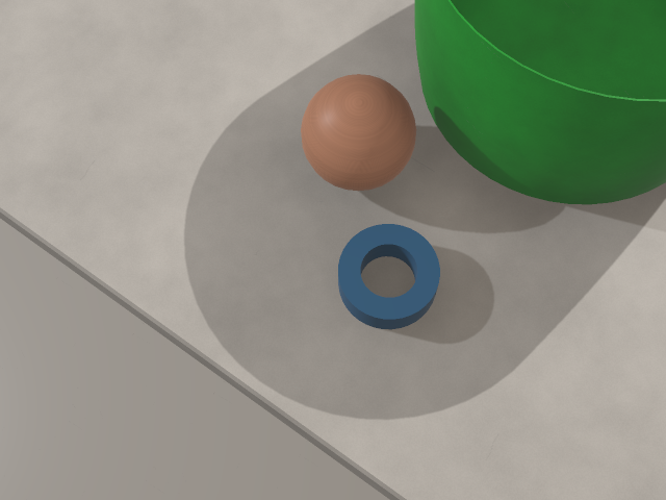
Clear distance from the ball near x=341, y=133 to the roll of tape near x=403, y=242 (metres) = 0.021
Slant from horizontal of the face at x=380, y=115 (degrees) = 23
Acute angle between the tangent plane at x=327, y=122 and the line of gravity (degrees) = 54
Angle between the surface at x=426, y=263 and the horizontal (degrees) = 0
